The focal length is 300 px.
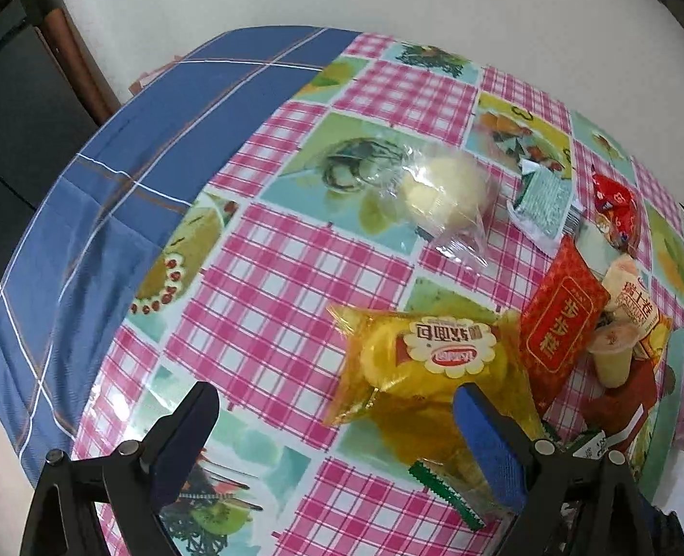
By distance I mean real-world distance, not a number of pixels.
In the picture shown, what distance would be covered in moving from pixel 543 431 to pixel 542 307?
7.6cm

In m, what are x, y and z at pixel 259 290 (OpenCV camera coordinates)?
(-0.051, 0.007, 0.180)

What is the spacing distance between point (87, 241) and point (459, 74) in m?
0.43

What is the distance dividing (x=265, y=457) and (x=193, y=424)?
8.3cm

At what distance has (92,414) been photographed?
0.14 meters

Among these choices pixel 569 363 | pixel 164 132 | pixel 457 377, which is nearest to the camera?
pixel 457 377

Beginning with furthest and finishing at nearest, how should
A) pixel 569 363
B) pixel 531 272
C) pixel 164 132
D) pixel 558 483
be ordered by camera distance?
pixel 164 132, pixel 531 272, pixel 569 363, pixel 558 483

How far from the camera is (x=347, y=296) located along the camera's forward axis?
0.583 feet

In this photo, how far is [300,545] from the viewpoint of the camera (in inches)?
4.61

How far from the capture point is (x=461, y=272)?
18.2cm

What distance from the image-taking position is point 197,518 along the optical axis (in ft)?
0.40

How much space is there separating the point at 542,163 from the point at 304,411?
0.953 ft

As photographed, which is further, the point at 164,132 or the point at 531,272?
the point at 164,132

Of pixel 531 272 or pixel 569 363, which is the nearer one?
pixel 569 363

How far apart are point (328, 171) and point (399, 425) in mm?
181

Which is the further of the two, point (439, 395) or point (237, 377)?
point (237, 377)

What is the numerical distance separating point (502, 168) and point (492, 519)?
262 mm

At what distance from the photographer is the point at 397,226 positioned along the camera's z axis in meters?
0.20

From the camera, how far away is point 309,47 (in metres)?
0.32

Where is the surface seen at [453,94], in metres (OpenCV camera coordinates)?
(0.119, -0.199, 0.258)

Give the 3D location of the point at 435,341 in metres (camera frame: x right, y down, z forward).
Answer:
(0.041, 0.027, 0.121)

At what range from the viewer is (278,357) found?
16.4cm

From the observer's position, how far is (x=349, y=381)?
0.423ft
